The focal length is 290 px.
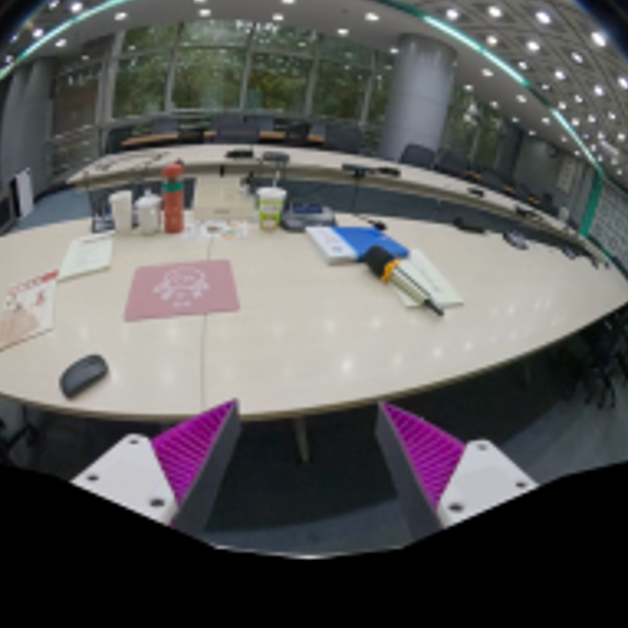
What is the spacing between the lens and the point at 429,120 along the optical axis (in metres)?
3.323

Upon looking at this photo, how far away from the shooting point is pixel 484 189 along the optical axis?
10.606 ft

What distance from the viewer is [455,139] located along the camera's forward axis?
5366 mm

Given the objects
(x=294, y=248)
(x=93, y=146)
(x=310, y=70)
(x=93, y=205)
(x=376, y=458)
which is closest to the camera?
(x=294, y=248)

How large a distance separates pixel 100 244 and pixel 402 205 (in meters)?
3.132

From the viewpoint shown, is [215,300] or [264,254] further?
[264,254]

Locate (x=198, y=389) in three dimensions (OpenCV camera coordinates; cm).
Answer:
(-18.8, 12.6, 43.7)

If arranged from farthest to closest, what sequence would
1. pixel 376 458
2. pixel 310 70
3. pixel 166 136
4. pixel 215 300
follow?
pixel 310 70 > pixel 166 136 > pixel 376 458 > pixel 215 300

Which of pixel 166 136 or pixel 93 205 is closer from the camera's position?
pixel 93 205

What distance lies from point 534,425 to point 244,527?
1748 mm

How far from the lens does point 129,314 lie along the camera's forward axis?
528 mm

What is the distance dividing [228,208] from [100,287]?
20.48 inches

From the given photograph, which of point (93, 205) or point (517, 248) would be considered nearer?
point (517, 248)

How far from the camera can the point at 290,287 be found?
2.271ft

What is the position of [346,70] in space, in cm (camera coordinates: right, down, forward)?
(68.6, -480.7, 413.5)

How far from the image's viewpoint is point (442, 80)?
2.871 meters

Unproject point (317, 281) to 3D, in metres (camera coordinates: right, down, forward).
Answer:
(0.009, -0.084, 0.735)

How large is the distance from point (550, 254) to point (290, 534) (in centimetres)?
232.5

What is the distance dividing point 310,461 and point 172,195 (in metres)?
1.136

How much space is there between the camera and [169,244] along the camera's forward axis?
76.6cm

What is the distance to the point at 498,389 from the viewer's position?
1.544 meters

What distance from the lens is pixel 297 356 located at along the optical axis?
531 millimetres

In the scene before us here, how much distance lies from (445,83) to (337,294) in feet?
14.823
